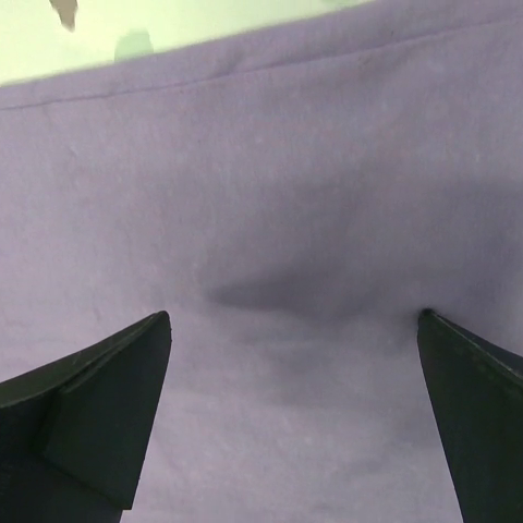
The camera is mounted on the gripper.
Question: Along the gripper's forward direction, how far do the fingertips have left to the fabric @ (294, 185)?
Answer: About 3.1 centimetres

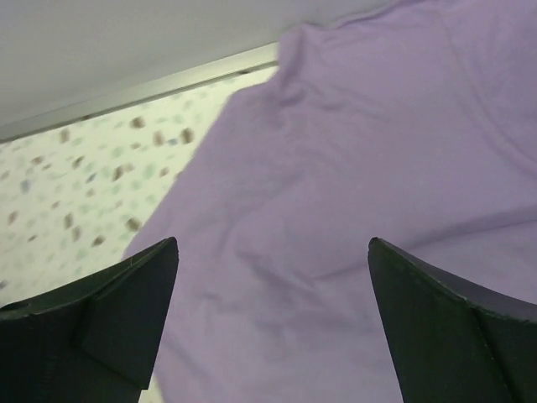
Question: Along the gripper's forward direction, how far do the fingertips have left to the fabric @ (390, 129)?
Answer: About 17.2 centimetres

